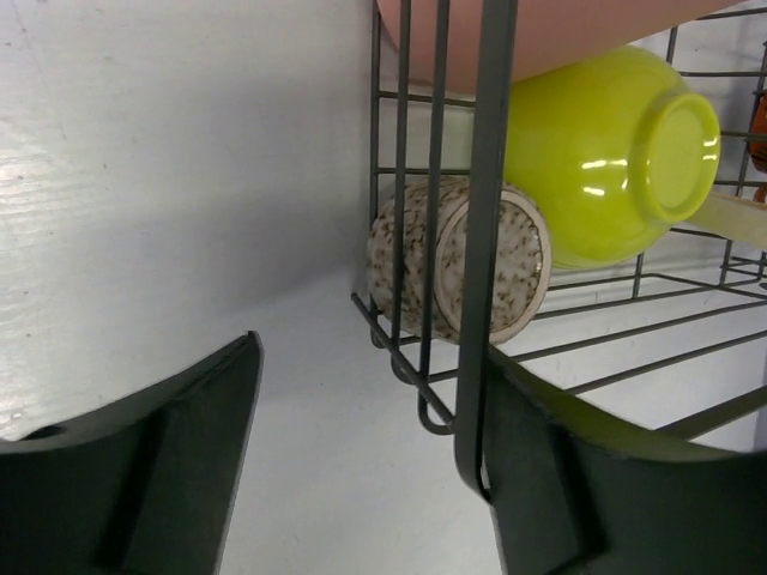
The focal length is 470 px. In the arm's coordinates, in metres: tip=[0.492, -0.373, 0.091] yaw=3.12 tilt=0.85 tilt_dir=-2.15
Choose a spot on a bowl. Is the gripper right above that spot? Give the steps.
Bowl: at (614, 140)
Spot straight below the gripper: (287, 302)
Error right in the picture ≈ 0.113 m
Error up in the picture ≈ 0.070 m
Picture right, in the arm's axes = (cos(yaw), sin(yaw)) = (cos(3.12), sin(3.12)) = (-1.000, 0.022)
Picture up, in the arm's axes = (-sin(yaw), cos(yaw)) = (-0.022, -1.000)
Move = error right * picture right + error up * picture up = 0.113 * (-1.000, 0.022) + 0.070 * (-0.022, -1.000) = (-0.115, -0.068) m
New position = tip + move = (0.492, -0.373) + (-0.115, -0.068) = (0.377, -0.441) m
Length of the move = sqrt((-0.115)^2 + (-0.068)^2) = 0.134 m
Lined up (within 0.02 m)? 0.134 >= 0.02, so no
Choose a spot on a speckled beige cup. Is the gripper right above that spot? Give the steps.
Speckled beige cup: at (523, 256)
Spot straight below the gripper: (287, 302)
Error right in the picture ≈ 0.073 m
Error up in the picture ≈ 0.025 m
Picture right, in the arm's axes = (cos(yaw), sin(yaw)) = (cos(3.12), sin(3.12)) = (-1.000, 0.022)
Picture up, in the arm's axes = (-sin(yaw), cos(yaw)) = (-0.022, -1.000)
Move = error right * picture right + error up * picture up = 0.073 * (-1.000, 0.022) + 0.025 * (-0.022, -1.000) = (-0.074, -0.023) m
New position = tip + move = (0.492, -0.373) + (-0.074, -0.023) = (0.418, -0.396) m
Length of the move = sqrt((-0.074)^2 + (-0.023)^2) = 0.077 m
Lined up (within 0.02 m)? 0.077 >= 0.02, so no
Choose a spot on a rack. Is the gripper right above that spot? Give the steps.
Rack: at (741, 274)
Spot straight below the gripper: (287, 302)
Error right in the picture ≈ 0.411 m
Error up in the picture ≈ -0.016 m, ignoring height (the point only appears above the landing spot because of the viewpoint)
Picture right, in the arm's axes = (cos(yaw), sin(yaw)) = (cos(3.12), sin(3.12)) = (-1.000, 0.022)
Picture up, in the arm's axes = (-sin(yaw), cos(yaw)) = (-0.022, -1.000)
Move = error right * picture right + error up * picture up = 0.411 * (-1.000, 0.022) + (-0.016) * (-0.022, -1.000) = (-0.411, 0.025) m
New position = tip + move = (0.492, -0.373) + (-0.411, 0.025) = (0.081, -0.348) m
Length of the move = sqrt((-0.411)^2 + 0.025^2) = 0.412 m
Lined up (within 0.02 m)? 0.412 >= 0.02, so no
